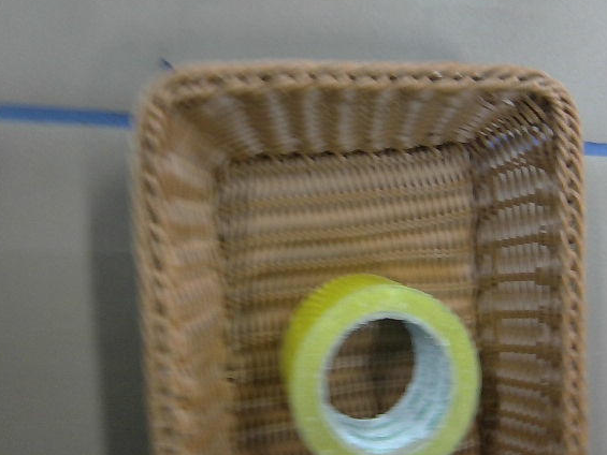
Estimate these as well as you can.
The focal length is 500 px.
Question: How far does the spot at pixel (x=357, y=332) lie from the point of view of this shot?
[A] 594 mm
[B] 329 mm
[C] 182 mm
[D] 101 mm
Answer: B

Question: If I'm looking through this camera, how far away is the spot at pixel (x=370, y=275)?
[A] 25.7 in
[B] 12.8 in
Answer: B

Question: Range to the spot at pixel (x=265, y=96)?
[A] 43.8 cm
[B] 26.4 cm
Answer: B

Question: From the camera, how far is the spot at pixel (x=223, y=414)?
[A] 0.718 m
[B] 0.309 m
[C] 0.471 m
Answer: B

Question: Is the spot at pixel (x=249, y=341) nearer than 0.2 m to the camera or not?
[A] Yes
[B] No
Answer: B

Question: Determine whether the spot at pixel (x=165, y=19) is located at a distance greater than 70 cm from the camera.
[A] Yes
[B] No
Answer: B

